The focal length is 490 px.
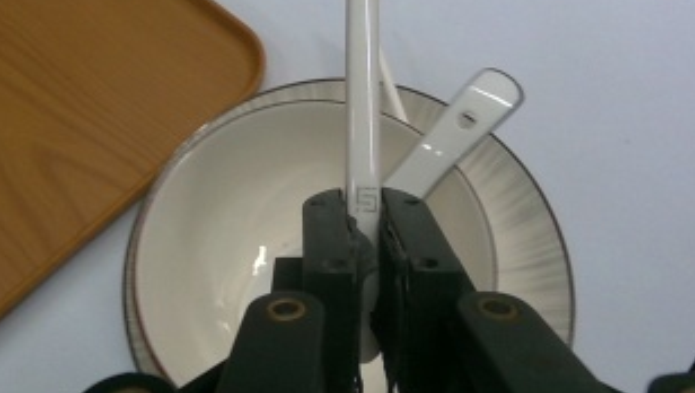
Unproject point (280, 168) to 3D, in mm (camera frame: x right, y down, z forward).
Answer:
(-28, -12, 204)

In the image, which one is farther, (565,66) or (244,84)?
(565,66)

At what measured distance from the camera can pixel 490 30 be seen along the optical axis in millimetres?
299

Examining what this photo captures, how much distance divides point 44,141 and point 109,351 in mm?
113

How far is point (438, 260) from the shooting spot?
3.13 inches

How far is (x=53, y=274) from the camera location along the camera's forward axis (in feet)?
0.71

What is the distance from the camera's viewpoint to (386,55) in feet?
0.94

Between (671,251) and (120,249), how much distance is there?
0.27m

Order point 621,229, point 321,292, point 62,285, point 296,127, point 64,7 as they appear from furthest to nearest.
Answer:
point 64,7
point 621,229
point 62,285
point 296,127
point 321,292

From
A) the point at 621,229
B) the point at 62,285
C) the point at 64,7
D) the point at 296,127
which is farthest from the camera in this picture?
the point at 64,7

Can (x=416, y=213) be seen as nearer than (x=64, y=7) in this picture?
Yes

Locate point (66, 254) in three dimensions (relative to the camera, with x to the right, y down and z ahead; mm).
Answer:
(-128, 26, 214)

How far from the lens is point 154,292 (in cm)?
15.3

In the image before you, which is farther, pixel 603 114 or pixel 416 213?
pixel 603 114

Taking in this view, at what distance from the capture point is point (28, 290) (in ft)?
0.68

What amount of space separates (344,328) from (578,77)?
0.27 meters

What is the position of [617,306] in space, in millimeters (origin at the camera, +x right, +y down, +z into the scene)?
(125, 51, 234)

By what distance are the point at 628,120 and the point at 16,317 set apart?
32.3 cm

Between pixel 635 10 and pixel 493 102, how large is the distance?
0.21m

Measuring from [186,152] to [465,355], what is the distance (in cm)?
12.6

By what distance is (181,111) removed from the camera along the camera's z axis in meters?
0.25

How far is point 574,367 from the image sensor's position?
0.197 ft

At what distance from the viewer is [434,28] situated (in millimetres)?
296
